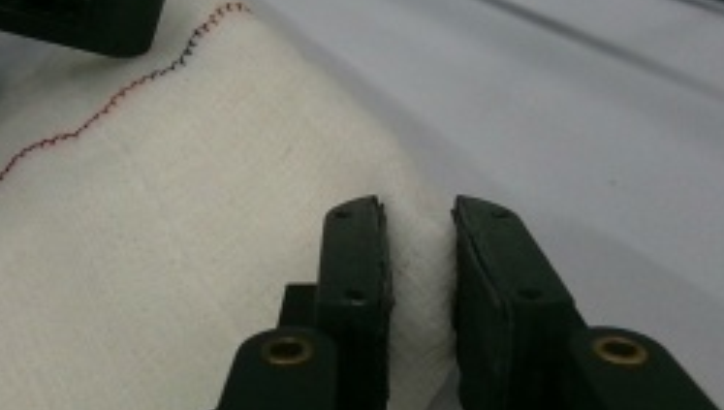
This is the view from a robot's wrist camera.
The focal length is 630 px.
Which of point column 524, row 193 or point column 30, row 120 is the shorter distance from the camera?
point column 524, row 193
Which of point column 716, row 379 or point column 585, row 181 is the shorter distance from the camera?
point column 716, row 379
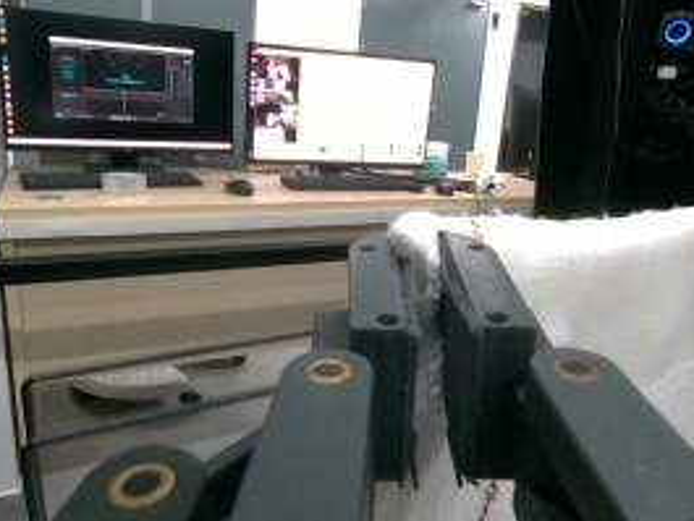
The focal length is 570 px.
Which of point column 250, row 226 or point column 205, row 87 is the shorter distance from the camera?
point column 250, row 226
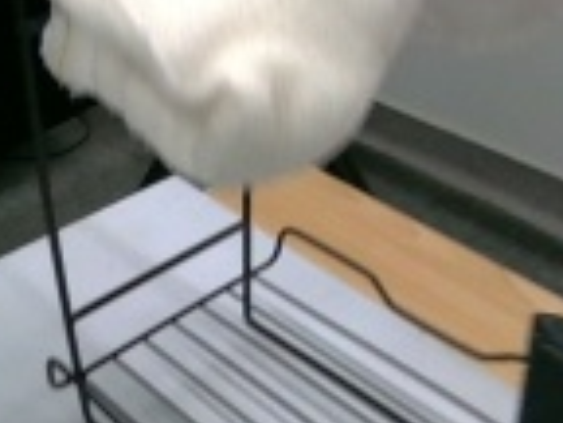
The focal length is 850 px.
Which of point column 533, row 244 or point column 271, row 421 is the shorter distance from the camera?
point column 271, row 421
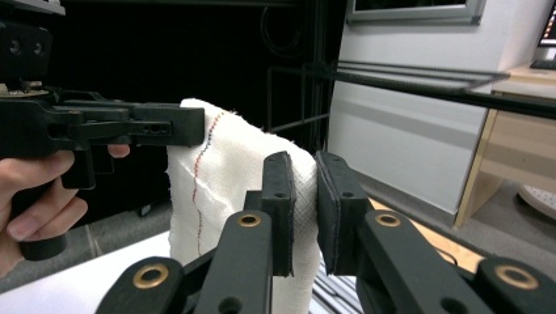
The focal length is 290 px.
Which of point column 59, row 164 or point column 383, row 47 is the shorter distance from the camera?
point column 59, row 164
